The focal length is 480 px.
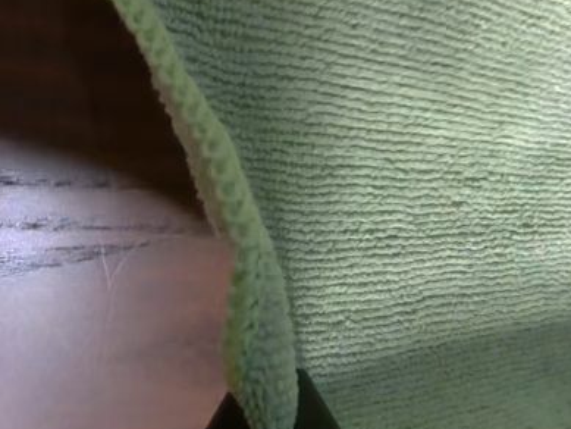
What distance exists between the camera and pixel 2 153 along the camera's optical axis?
82mm

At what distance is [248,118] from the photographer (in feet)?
0.33

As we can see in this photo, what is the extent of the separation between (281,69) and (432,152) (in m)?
0.05

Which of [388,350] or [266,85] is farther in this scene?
[388,350]

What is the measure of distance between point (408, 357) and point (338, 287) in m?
0.04

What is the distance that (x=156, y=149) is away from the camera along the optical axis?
0.10 m

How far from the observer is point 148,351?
12.6 centimetres

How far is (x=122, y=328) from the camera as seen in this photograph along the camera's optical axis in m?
0.12

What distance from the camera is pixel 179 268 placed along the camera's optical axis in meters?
0.12

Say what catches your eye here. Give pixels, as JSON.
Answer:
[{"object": "hem", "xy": [257, 341]}]

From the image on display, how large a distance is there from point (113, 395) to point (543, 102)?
147mm

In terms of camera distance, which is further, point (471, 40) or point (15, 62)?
point (471, 40)

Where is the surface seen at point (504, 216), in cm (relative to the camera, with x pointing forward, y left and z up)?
(15.3, -6.9, -0.1)

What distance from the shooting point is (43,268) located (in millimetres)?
98

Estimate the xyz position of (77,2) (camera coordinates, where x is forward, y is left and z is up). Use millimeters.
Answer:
(75, 33, 34)

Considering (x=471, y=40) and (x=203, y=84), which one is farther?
(x=471, y=40)

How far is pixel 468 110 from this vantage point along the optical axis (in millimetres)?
128

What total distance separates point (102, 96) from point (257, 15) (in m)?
0.03
